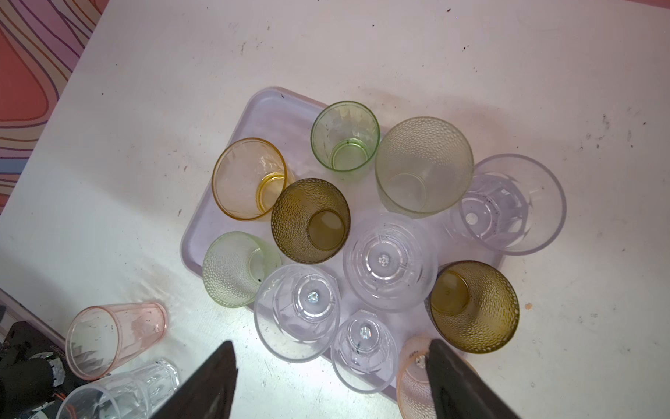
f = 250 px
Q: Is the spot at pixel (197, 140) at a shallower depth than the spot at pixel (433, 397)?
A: No.
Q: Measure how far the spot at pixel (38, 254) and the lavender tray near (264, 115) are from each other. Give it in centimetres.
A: 43 centimetres.
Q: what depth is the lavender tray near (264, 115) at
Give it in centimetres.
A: 37 centimetres.
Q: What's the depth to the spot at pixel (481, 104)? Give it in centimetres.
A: 33 centimetres.
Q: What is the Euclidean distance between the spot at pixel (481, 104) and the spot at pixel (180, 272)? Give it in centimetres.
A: 47 centimetres.
